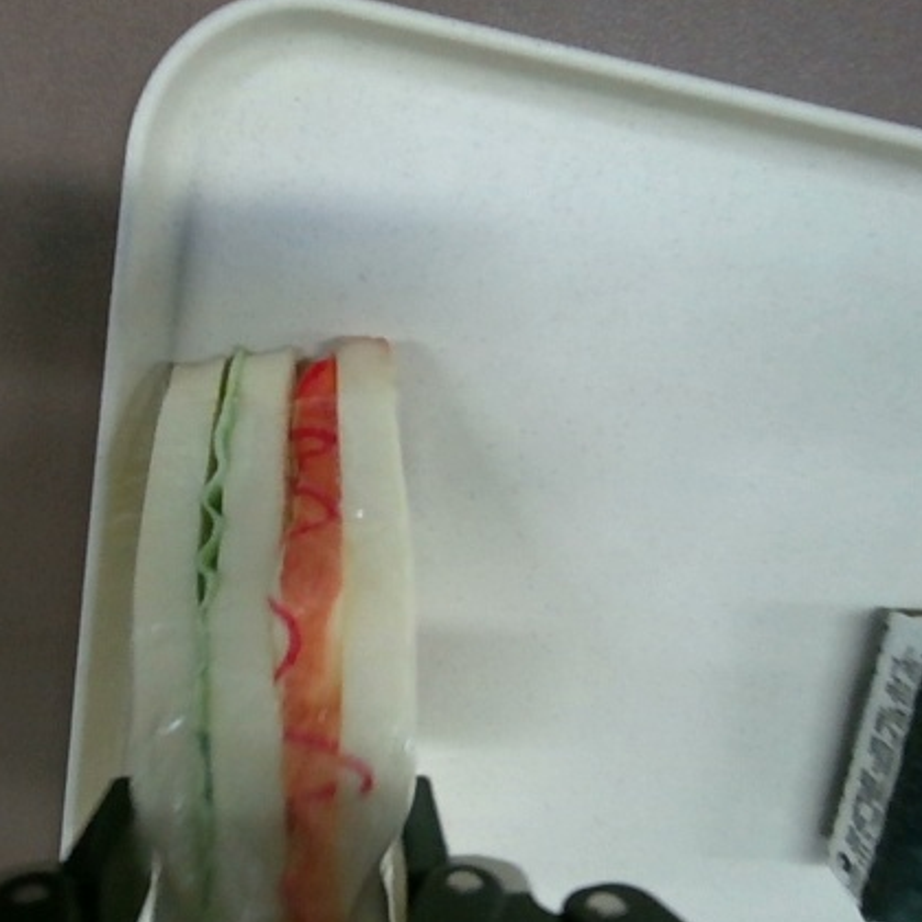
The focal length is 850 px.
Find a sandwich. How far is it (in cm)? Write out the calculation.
Pixel: (277, 650)
Edges: (132, 670), (415, 670)
Span in pixels = 415 - 132 = 283 px
Actual span: about 4.3 cm
Depth = focal length * actual span / span in pixels = 850 * 4.3 / 283 = 12.9 cm
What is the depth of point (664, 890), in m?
0.229
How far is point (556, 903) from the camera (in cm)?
22.9
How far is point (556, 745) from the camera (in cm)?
21.4
